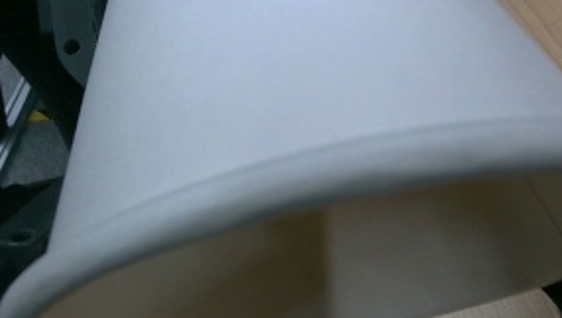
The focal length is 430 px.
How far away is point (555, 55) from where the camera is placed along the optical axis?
0.265 metres

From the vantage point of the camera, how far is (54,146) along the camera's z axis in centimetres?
108.3

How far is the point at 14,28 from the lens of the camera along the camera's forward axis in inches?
13.29

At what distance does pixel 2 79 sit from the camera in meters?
1.276

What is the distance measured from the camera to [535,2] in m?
0.300

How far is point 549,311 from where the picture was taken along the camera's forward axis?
0.586ft

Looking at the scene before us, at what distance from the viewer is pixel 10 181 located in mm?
1035

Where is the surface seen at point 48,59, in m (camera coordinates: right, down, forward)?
(-0.207, -0.089, 0.378)

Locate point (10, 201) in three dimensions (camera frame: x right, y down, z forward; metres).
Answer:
(-0.182, 0.028, 0.291)

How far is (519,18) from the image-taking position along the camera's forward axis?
11.53 inches

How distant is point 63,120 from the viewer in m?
0.443
